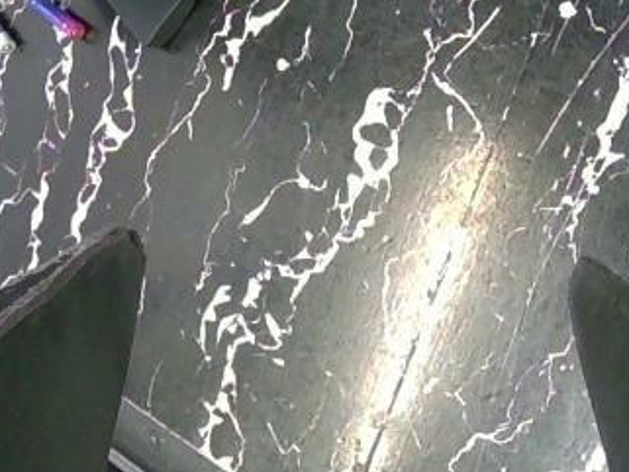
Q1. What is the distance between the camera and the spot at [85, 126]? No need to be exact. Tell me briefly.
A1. It's roughly 44cm from the lens.

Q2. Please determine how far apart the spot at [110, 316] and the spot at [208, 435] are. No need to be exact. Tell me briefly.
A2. Straight line: 27cm.

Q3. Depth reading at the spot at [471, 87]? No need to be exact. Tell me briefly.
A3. The spot at [471, 87] sits about 32cm away.

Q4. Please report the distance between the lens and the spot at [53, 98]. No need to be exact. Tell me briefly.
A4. The depth is 45cm.

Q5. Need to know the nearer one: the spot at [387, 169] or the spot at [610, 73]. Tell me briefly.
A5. The spot at [610, 73], by the look of it.

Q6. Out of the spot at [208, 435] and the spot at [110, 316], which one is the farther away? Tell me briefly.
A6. The spot at [208, 435] is deeper.

